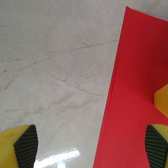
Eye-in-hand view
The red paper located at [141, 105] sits 13.0 centimeters from the gripper's fingertips.
